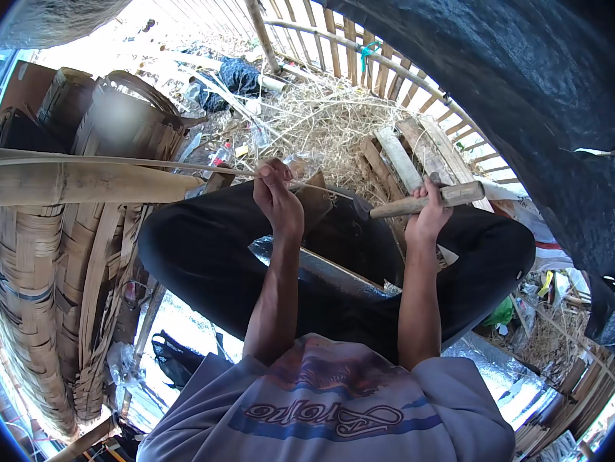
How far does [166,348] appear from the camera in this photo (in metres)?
0.647

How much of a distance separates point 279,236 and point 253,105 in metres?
1.117

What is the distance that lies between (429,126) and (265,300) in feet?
2.950

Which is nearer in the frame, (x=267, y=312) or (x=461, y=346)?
(x=267, y=312)

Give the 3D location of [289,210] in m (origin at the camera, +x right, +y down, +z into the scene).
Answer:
(-0.025, -0.028, 0.322)

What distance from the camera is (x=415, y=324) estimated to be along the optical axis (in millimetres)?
358

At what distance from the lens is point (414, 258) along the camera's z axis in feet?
1.237

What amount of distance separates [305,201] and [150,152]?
474mm

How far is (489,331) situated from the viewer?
0.963m

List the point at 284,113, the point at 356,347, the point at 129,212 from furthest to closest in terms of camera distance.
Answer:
the point at 284,113
the point at 129,212
the point at 356,347

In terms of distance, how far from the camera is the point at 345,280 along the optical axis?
57.6 centimetres

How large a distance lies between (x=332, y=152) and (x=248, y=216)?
2.166 feet

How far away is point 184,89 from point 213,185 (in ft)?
3.610

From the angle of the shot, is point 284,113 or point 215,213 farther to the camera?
point 284,113

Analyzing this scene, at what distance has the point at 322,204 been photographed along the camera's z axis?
2.344 ft

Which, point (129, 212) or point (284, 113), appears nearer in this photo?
point (129, 212)

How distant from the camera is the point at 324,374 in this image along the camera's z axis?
0.263m

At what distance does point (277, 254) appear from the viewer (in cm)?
34.5

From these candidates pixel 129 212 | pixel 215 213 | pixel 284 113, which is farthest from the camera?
pixel 284 113

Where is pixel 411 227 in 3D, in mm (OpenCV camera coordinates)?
(185, -5, 392)

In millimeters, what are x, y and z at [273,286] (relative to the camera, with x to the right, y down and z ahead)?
(-51, 82, 344)

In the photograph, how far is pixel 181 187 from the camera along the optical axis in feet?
1.793

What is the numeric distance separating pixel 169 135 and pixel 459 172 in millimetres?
1002
